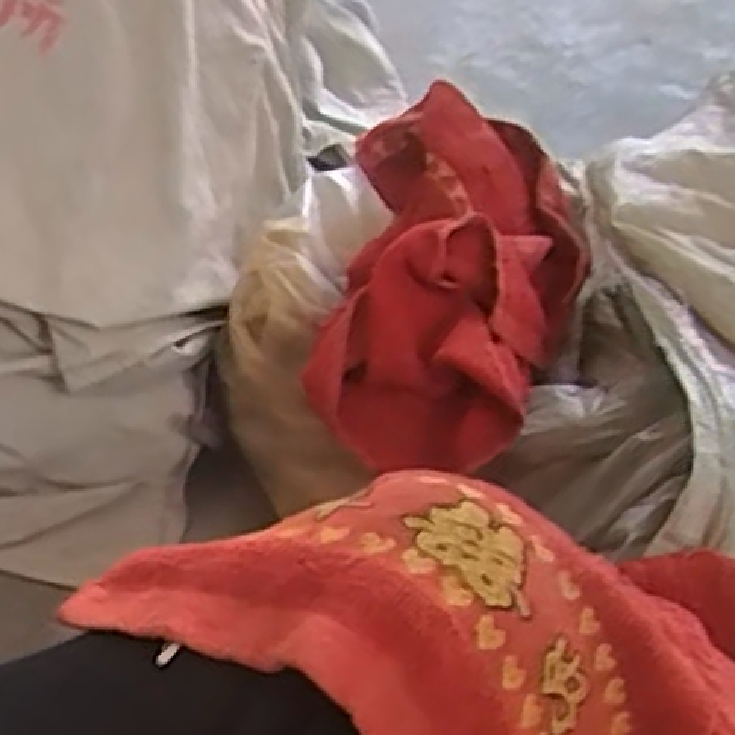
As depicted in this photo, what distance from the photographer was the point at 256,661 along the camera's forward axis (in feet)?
1.24

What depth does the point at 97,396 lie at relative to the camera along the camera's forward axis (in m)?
0.80

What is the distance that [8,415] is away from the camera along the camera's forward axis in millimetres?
771

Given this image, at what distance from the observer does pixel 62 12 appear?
27.68 inches

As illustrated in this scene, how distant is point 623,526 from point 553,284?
21.0 centimetres

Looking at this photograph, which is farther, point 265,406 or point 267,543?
point 265,406

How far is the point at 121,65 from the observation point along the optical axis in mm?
736

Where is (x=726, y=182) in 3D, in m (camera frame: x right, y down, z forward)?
(0.253, -0.130, 0.810)

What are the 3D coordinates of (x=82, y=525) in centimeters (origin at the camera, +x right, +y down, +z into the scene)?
(-20.9, 11.5, 81.6)

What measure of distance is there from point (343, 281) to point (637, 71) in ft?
2.66

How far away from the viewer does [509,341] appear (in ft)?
2.43

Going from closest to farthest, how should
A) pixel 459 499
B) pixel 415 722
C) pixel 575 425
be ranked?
pixel 415 722
pixel 459 499
pixel 575 425

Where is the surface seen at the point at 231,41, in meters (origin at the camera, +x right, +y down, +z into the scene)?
(-0.099, -0.236, 0.818)

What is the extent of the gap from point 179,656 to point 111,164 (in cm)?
41.7

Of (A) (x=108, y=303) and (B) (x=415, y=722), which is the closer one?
(B) (x=415, y=722)

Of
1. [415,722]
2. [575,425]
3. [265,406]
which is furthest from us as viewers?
[265,406]

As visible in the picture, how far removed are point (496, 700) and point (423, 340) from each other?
355 millimetres

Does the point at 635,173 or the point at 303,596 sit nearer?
the point at 303,596

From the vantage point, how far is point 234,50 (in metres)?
0.82

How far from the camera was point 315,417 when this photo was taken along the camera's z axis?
745 mm

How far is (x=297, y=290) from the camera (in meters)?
0.76

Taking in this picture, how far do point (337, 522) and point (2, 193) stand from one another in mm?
394

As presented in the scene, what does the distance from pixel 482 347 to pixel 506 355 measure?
0.075 ft
